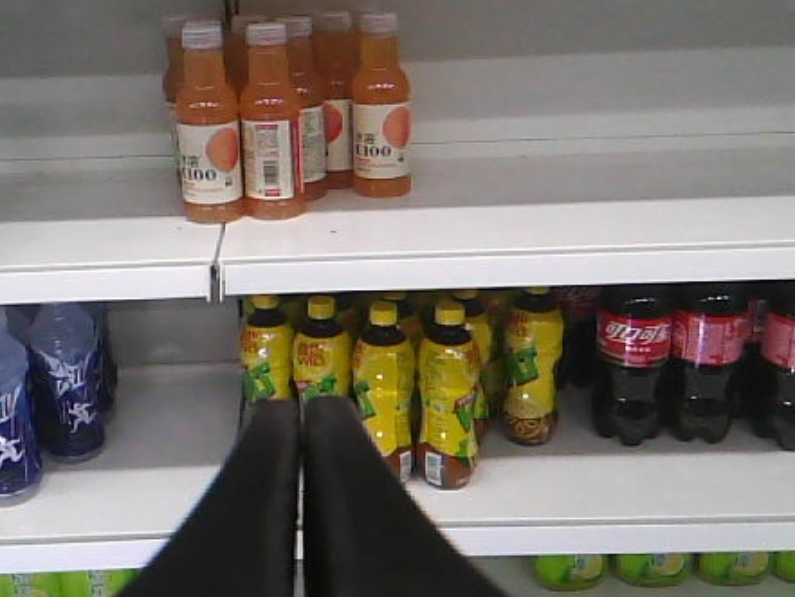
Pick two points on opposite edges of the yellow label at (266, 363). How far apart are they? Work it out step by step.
Real size: about 5.5 cm
Edges: (242, 363), (291, 363)
Size in pixels = 291 - 242 = 49 px
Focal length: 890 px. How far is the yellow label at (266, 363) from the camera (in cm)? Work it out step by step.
Depth = focal length * real size / size in pixels = 890 * 5.5 / 49 = 99.9 cm
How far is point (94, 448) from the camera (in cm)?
106.3
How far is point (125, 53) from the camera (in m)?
1.104
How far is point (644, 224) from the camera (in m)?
0.869
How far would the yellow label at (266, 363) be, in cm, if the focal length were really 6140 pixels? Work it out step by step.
Depth = focal length * real size / size in pixels = 6140 * 5.5 / 49 = 689.2 cm
